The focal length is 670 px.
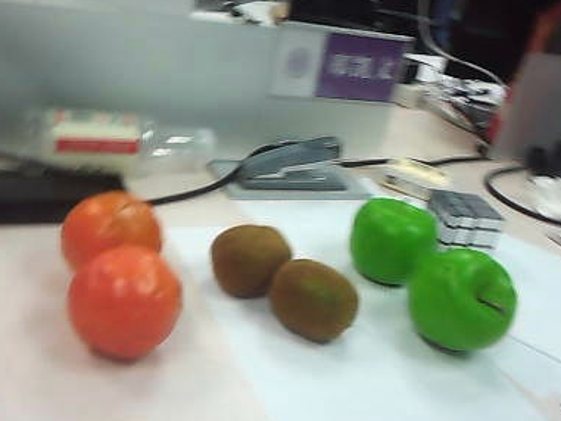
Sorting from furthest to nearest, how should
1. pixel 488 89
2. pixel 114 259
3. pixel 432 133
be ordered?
pixel 488 89 → pixel 432 133 → pixel 114 259

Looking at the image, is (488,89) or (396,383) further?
(488,89)

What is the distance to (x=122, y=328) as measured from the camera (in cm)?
42.1

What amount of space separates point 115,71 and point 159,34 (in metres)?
0.060

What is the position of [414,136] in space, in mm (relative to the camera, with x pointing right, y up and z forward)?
(207, 115, 1044)

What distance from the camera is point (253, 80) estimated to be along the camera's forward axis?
770 mm

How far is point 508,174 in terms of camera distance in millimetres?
976

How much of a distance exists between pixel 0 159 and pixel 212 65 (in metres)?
0.246

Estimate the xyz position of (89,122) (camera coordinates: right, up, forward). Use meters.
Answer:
(-0.190, 0.087, 0.659)

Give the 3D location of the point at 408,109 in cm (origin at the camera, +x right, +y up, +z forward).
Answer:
(22.2, 17.5, 117.4)

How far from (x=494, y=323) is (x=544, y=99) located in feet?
1.951

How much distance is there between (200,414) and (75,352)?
3.86 inches

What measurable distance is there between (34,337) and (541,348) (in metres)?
0.413

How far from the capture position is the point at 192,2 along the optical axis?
2.729 feet

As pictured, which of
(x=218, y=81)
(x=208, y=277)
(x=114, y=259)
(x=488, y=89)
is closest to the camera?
(x=114, y=259)

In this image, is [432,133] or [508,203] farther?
[432,133]

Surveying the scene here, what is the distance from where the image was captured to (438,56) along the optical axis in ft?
4.048

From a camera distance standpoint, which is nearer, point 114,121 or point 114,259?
point 114,259

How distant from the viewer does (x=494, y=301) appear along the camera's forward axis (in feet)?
1.673

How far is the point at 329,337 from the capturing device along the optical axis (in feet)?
1.677

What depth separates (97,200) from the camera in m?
0.504

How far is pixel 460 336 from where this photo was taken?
1.670 ft

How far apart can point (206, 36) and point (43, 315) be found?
370 millimetres
